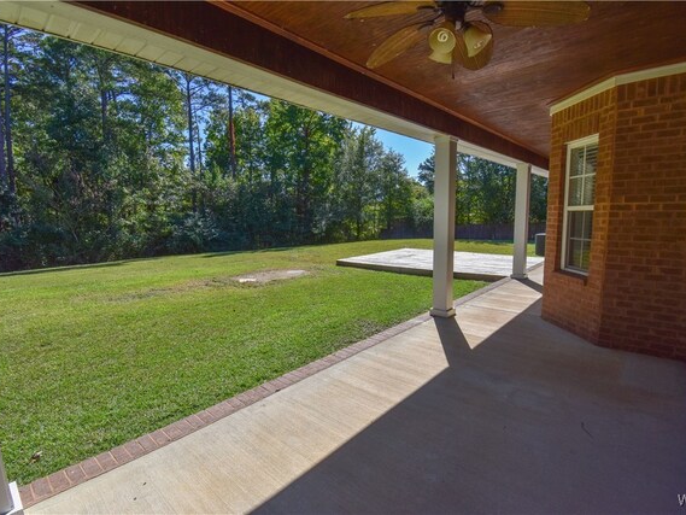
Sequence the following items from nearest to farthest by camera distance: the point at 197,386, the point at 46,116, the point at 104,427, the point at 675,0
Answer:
the point at 675,0, the point at 104,427, the point at 197,386, the point at 46,116

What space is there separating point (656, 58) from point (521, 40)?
5.30 feet

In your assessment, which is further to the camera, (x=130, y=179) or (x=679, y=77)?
(x=130, y=179)

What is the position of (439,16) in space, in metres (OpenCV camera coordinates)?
(0.54, -1.35, 2.03)

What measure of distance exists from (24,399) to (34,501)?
1.63 metres

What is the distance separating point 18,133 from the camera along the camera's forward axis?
49.3 feet

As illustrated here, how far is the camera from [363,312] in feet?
18.6

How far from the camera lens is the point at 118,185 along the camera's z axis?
15.9 m

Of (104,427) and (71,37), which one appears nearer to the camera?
(71,37)

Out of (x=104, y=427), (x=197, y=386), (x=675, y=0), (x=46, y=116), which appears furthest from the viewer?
(x=46, y=116)

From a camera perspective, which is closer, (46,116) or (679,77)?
(679,77)

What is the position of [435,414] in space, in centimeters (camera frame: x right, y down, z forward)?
(71, 120, 278)

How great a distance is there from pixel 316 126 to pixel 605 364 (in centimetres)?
2244

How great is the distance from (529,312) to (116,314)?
6.47m

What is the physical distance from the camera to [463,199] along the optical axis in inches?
1110

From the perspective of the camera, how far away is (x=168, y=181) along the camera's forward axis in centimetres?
1781

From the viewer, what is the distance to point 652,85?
3597 millimetres

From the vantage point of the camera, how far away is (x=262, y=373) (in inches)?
141

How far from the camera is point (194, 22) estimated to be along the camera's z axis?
2259 mm

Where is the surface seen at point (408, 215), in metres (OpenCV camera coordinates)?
(4.66, -3.00, 25.92)

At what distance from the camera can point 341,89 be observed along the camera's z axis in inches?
128

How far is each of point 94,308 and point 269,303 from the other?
9.71 ft

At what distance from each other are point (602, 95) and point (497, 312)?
3085mm
